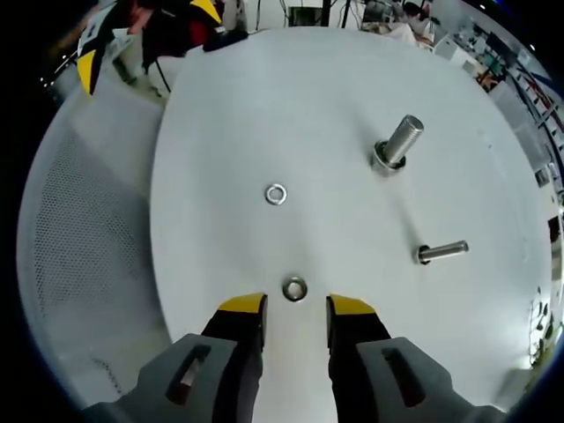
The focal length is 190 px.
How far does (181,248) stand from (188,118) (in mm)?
162

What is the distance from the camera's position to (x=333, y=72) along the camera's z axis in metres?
0.216

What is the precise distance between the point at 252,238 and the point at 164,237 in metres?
0.086

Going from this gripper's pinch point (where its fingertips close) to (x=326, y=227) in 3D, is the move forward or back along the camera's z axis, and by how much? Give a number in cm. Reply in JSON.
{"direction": "forward", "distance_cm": 2.1}

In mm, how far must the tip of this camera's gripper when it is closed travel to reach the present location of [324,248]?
46

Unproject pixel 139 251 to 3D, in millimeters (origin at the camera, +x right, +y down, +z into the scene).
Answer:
(-152, 37, 144)

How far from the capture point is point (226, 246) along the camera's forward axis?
0.468 ft

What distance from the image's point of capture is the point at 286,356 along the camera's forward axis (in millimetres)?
115

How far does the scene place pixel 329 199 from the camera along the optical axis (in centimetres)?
15.4

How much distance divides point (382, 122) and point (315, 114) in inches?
3.19

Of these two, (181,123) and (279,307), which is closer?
(279,307)

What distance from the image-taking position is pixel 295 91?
7.79 inches

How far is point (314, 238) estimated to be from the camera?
144mm

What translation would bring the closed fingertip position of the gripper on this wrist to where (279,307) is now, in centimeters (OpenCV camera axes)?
(-1.1, 0.7, 0.3)

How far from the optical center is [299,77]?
0.687 feet

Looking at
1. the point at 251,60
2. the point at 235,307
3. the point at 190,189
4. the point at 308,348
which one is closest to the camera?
the point at 235,307

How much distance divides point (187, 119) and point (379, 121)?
23.6cm

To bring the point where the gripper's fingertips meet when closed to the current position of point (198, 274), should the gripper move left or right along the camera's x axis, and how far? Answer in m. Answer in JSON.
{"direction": "left", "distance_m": 0.078}

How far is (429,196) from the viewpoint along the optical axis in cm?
15.4

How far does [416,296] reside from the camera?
0.126 metres

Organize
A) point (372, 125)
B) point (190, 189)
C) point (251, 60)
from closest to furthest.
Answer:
1. point (190, 189)
2. point (372, 125)
3. point (251, 60)

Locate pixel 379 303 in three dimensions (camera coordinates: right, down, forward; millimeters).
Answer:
(73, 71, 127)

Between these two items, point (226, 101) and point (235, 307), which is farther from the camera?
point (226, 101)

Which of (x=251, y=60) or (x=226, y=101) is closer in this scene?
(x=226, y=101)

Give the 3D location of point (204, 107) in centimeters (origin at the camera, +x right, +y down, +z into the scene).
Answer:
(-10.8, -13.7, 19.3)

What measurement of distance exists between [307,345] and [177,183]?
0.185m

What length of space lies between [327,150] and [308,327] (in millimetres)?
155
